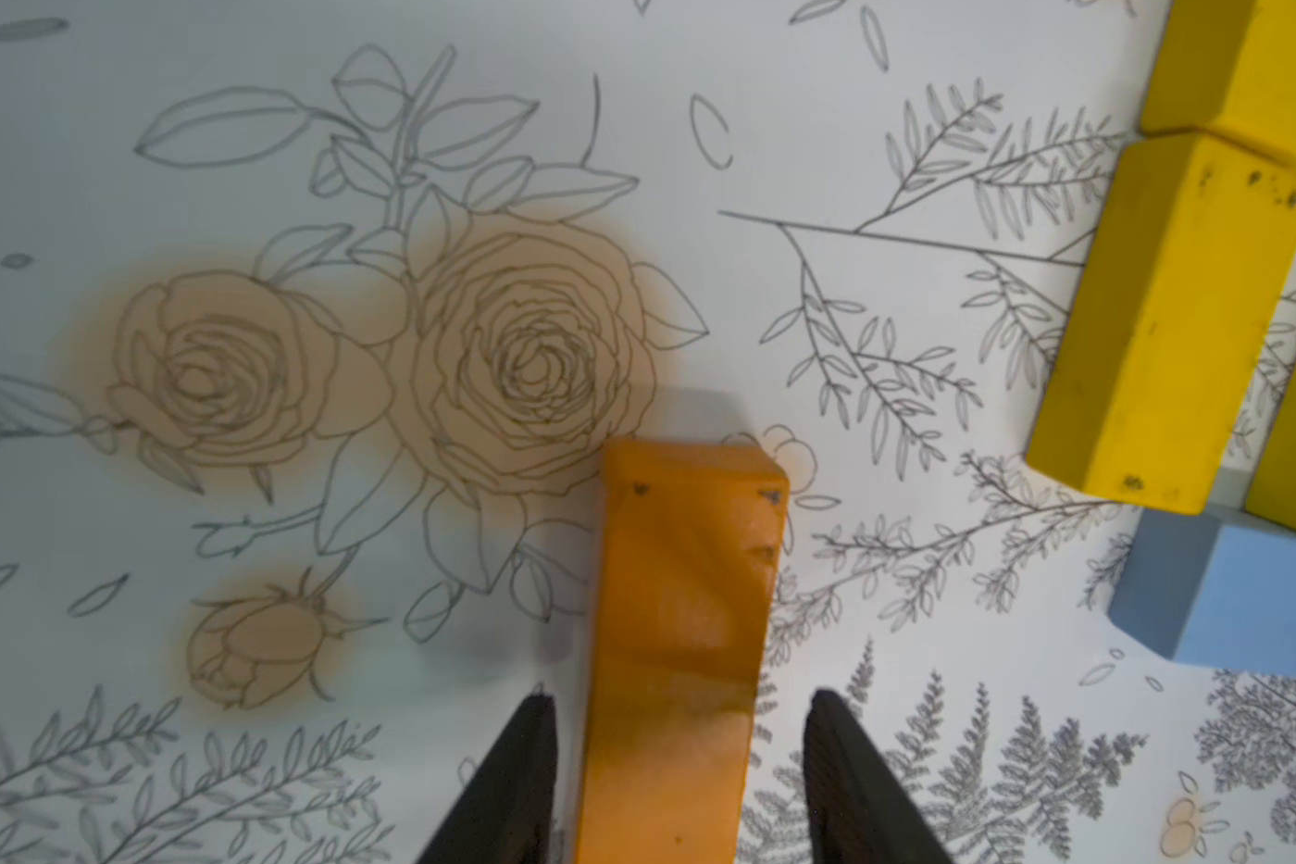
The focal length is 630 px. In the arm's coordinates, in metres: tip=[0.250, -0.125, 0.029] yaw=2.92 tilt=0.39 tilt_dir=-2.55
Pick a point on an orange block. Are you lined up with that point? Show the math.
Orange block: pixel (681, 568)
Spot straight below the gripper: (669, 718)
Error right in the picture ≈ 0.003 m
Error up in the picture ≈ 0.023 m
Picture right, in the arm's axes = (cos(yaw), sin(yaw)) = (cos(2.92), sin(2.92)) = (-0.976, 0.220)
Picture up, in the arm's axes = (-sin(yaw), cos(yaw)) = (-0.220, -0.976)
Move = error right * picture right + error up * picture up = 0.003 * (-0.976, 0.220) + 0.023 * (-0.220, -0.976) = (-0.008, -0.022) m
Goal = tip + move = (0.250, -0.125) + (-0.008, -0.022) = (0.242, -0.147) m
Length of the move = sqrt((-0.008)^2 + (-0.022)^2) = 0.023 m
Lined up (within 0.02 m)? 0.023 >= 0.02, so no
